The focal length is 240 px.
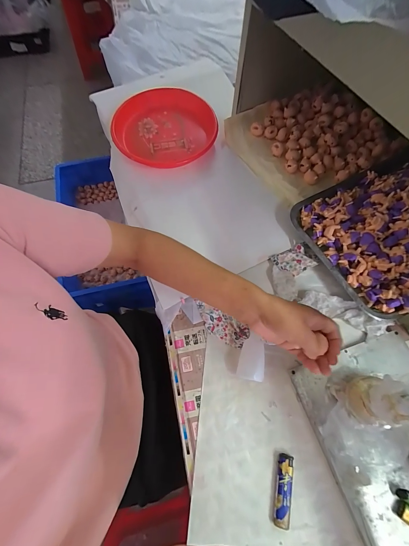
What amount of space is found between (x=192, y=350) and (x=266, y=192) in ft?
1.180

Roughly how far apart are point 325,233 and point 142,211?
14.47 inches

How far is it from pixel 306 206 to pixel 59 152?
1.778 m

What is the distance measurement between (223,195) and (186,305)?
266mm

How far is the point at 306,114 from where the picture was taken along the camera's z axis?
58.5 cm

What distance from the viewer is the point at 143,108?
60.9 centimetres

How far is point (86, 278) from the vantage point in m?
0.993

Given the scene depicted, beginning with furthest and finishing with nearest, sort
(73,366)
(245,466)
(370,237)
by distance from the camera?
(370,237) → (245,466) → (73,366)

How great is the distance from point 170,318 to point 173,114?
0.527 metres

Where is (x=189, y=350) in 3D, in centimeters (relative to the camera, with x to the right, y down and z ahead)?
(-2.5, 13.2, 40.4)

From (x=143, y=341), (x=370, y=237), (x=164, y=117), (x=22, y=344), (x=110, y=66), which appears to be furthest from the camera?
(x=110, y=66)

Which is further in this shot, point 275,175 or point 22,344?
point 275,175

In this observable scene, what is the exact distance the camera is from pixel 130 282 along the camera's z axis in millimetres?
875

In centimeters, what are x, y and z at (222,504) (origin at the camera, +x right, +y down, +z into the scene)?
(2.4, 31.6, 32.1)

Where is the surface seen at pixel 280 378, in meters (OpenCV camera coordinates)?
(0.123, 0.171, 0.390)

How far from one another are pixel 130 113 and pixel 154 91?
0.313 ft

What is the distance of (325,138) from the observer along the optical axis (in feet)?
1.739

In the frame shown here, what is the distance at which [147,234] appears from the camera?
0.381 m

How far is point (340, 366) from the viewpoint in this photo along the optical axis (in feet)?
1.274

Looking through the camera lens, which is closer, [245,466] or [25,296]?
[25,296]

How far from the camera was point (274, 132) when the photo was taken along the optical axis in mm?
560

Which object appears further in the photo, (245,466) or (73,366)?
(245,466)

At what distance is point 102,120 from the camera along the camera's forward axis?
596mm
